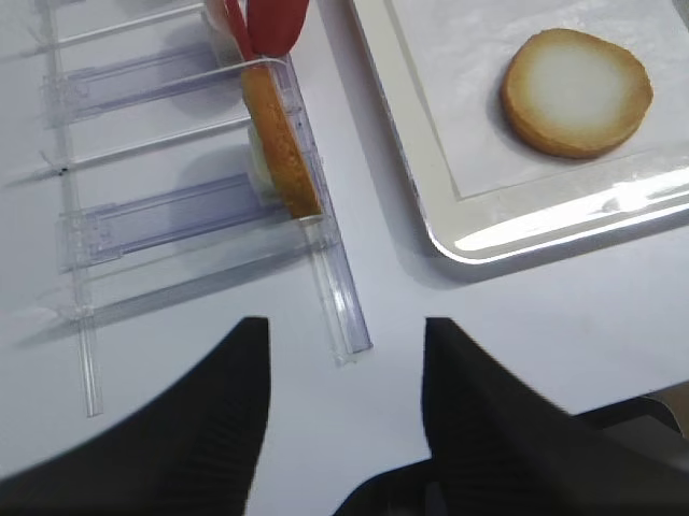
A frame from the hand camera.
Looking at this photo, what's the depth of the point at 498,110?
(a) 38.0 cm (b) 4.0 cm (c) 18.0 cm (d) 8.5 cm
a
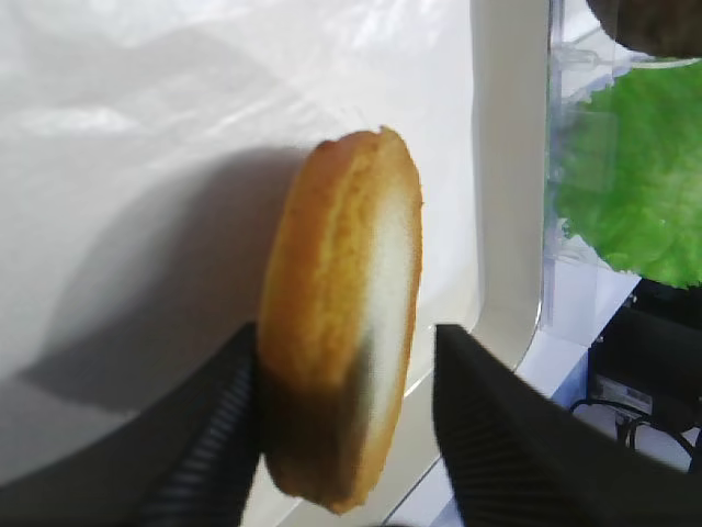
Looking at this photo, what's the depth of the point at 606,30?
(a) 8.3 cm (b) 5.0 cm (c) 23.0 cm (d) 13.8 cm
c
